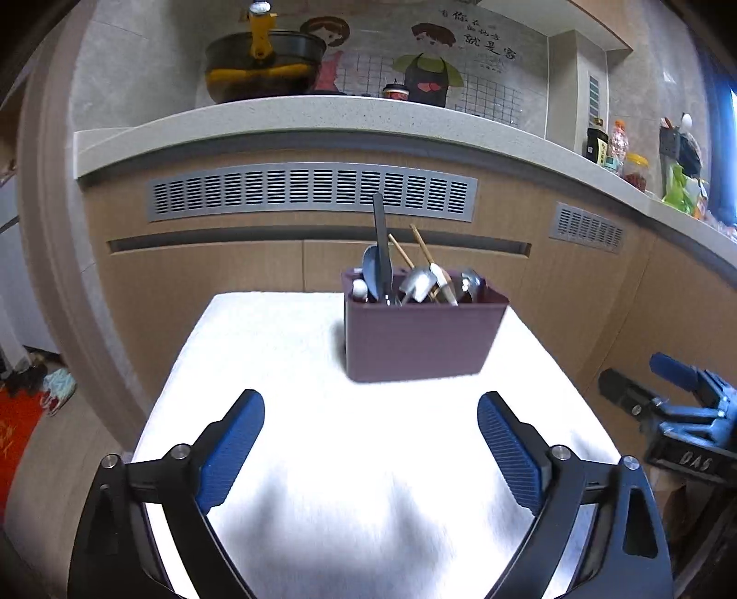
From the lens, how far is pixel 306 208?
16.93 inches

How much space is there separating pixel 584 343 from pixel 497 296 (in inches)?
24.21

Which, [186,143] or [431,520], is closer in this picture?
[431,520]

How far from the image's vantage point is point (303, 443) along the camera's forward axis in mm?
244

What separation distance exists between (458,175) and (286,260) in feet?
1.08

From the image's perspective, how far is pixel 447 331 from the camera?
0.30m

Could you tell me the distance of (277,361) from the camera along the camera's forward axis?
0.34 metres

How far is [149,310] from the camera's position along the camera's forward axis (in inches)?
19.16

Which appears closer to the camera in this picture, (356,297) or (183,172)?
(356,297)

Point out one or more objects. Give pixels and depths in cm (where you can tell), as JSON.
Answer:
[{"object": "dark-handled utensil", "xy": [380, 240], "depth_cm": 31.3}, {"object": "pale speckled counter", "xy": [323, 118], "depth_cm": 33.8}, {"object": "white cloth", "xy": [323, 438], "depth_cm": 25.2}, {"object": "red mat", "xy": [19, 424]}, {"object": "dark purple utensil holder", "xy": [422, 339], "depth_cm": 29.8}]

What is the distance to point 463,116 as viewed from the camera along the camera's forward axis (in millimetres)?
348

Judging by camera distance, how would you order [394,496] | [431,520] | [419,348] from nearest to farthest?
[431,520] < [394,496] < [419,348]

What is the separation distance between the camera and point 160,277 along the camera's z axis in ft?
1.49

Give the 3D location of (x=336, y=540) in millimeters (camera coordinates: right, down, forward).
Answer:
(-25, 177, 165)

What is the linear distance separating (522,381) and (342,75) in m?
1.02

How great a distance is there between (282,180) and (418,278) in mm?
267

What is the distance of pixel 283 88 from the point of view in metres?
0.47

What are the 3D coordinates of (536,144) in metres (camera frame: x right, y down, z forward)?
(0.293, -0.291, 0.369)
